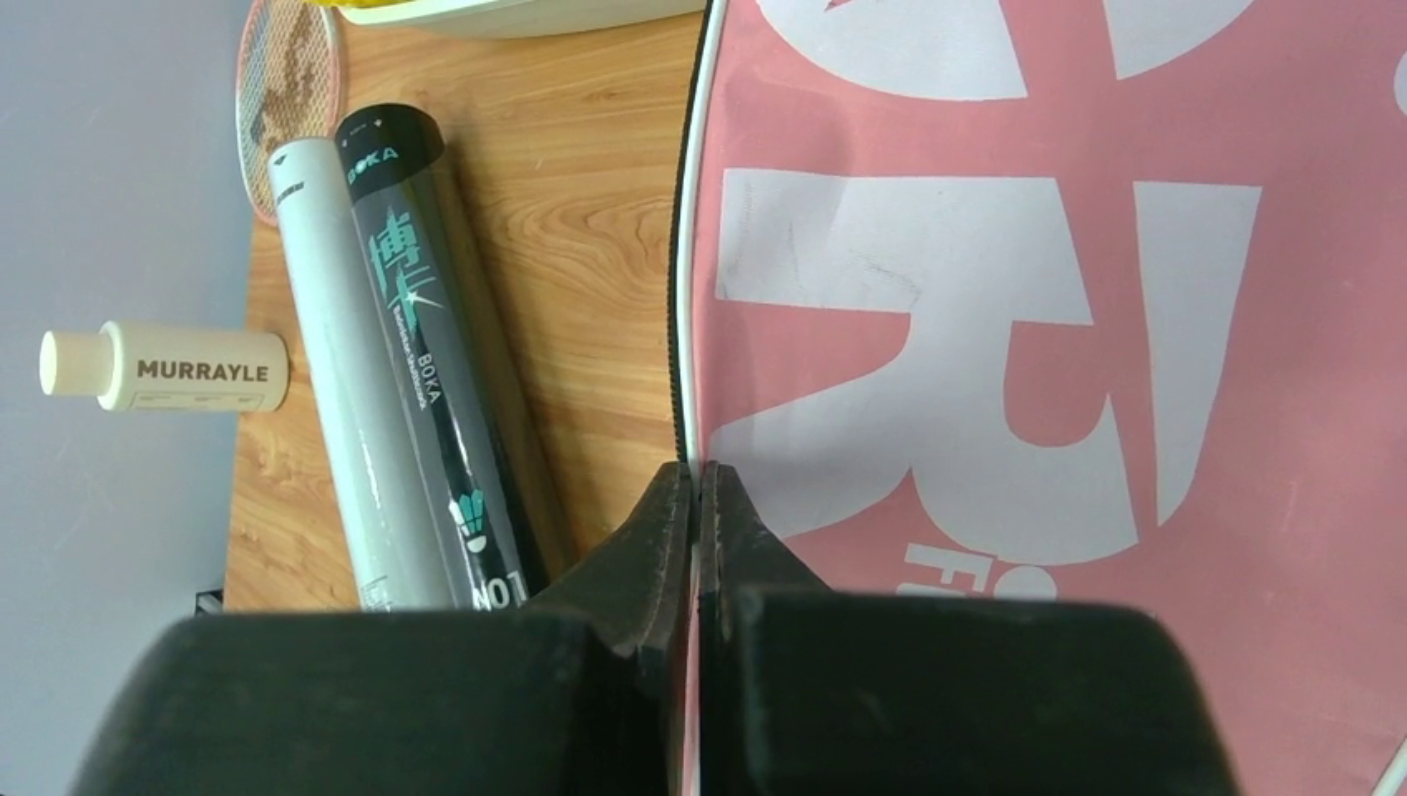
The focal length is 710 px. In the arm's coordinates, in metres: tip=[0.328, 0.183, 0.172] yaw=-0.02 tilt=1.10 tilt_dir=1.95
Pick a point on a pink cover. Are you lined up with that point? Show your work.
Pink cover: pixel (954, 211)
Spot straight below the gripper: (936, 468)
Error right in the picture ~ 0.045 m
Error up in the picture ~ 0.064 m
Picture right, in the arm's axes = (cos(yaw), sin(yaw)) = (cos(-0.02), sin(-0.02)) = (1.000, -0.020)
Picture up, in the arm's axes = (-sin(yaw), cos(yaw)) = (0.020, 1.000)
Move = error right * picture right + error up * picture up = 0.045 * (1.000, -0.020) + 0.064 * (0.020, 1.000) = (0.046, 0.063) m
Target = tip + move = (0.328, 0.183) + (0.046, 0.063) = (0.374, 0.246) m
Distance to move = sqrt(0.046**2 + 0.063**2) = 0.078 m
Lined up (within 0.02 m)? 0.078 >= 0.02, so no
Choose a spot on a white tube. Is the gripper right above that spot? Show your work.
White tube: pixel (389, 526)
Spot straight below the gripper: (936, 468)
Error right in the picture ~ -0.297 m
Error up in the picture ~ -0.034 m
Picture right, in the arm's axes = (cos(yaw), sin(yaw)) = (cos(-0.02), sin(-0.02)) = (1.000, -0.020)
Picture up, in the arm's axes = (-sin(yaw), cos(yaw)) = (0.020, 1.000)
Move = error right * picture right + error up * picture up = -0.297 * (1.000, -0.020) + (-0.034) * (0.020, 1.000) = (-0.298, -0.028) m
Target = tip + move = (0.328, 0.183) + (-0.298, -0.028) = (0.030, 0.155) m
Distance to move = sqrt((-0.298)**2 + (-0.028)**2) = 0.299 m
Lined up (within 0.02 m)? 0.299 >= 0.02, so no
